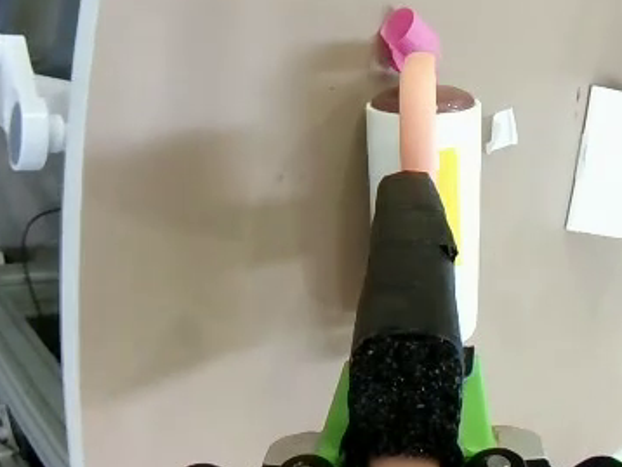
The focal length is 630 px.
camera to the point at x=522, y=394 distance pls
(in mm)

440 mm.

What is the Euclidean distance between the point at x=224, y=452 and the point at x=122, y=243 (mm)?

105 mm.

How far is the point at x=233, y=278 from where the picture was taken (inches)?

9.1 in.

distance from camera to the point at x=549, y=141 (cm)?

37.1 cm.

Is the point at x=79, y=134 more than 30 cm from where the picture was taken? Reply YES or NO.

NO.

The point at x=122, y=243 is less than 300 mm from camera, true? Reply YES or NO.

YES.

